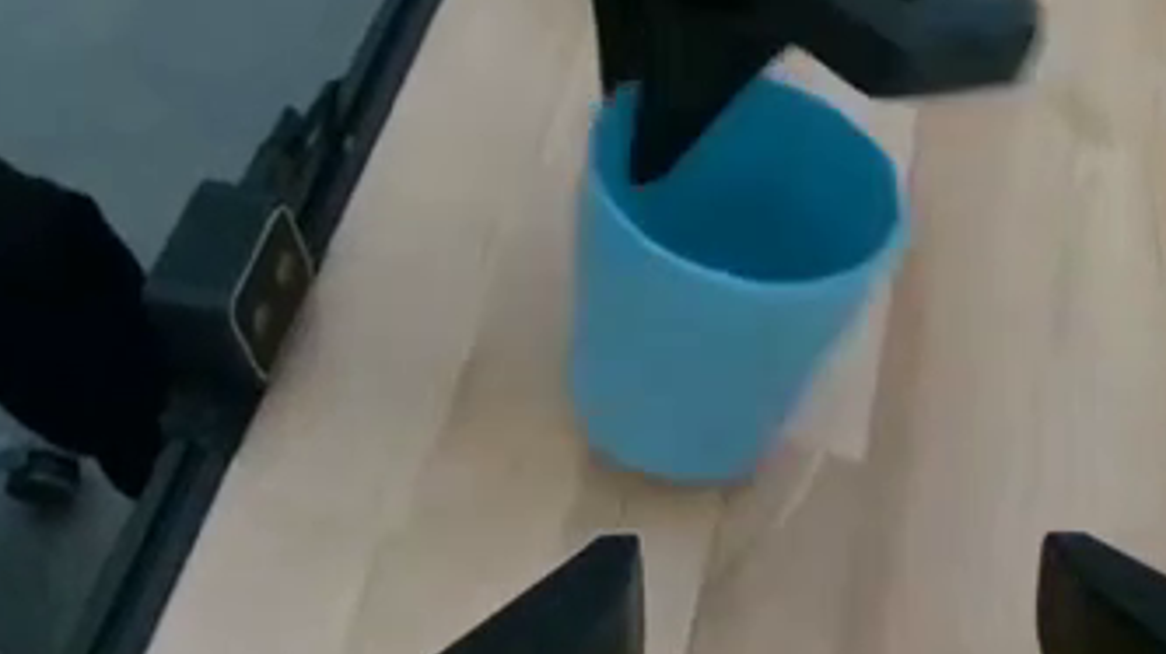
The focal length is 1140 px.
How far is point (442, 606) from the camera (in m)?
0.337
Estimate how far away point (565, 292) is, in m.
0.396
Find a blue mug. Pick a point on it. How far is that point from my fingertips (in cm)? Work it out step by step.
Where the fingertips would meet: pixel (858, 573), depth: about 10.9 cm
Blue mug: pixel (691, 379), depth: about 30.4 cm
Ahead = object depth - fingertip depth = 30.4 - 10.9 = 19.5 cm
Right of the fingertips: about -2.6 cm
Down from the fingertips: about -1.9 cm
Distance = sqrt(ahead^2 + right^2 + down^2) = sqrt(19.5^2 + (-2.6)^2 + (-1.9)^2) = 19.8 cm
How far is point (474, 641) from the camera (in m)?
0.081
